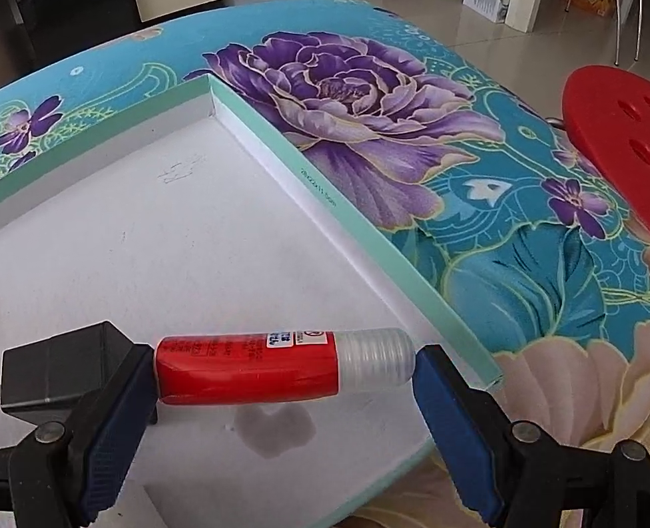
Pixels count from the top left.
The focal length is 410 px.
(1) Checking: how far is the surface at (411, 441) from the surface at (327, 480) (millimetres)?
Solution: 35 millimetres
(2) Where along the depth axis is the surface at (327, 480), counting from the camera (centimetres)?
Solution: 13.7 centimetres
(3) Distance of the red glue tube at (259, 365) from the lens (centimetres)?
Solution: 10.9 centimetres
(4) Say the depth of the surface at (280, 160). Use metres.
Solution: 0.204 metres
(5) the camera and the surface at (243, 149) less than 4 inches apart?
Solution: No
